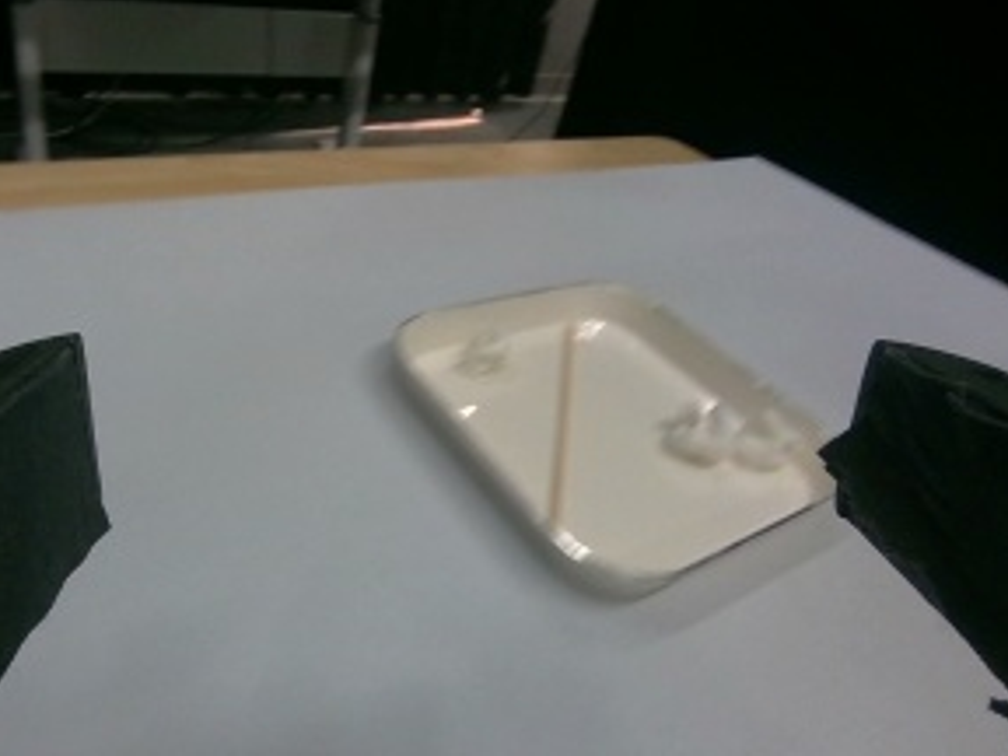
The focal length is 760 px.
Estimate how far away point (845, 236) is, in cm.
55.9
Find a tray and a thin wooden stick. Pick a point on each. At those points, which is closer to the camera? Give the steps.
Tray: at (645, 453), depth ~ 31.1 cm
Thin wooden stick: at (572, 327), depth ~ 37.8 cm
Compare the depths: 31.1 < 37.8
Closer: tray
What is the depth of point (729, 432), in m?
0.331
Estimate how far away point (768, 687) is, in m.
0.232
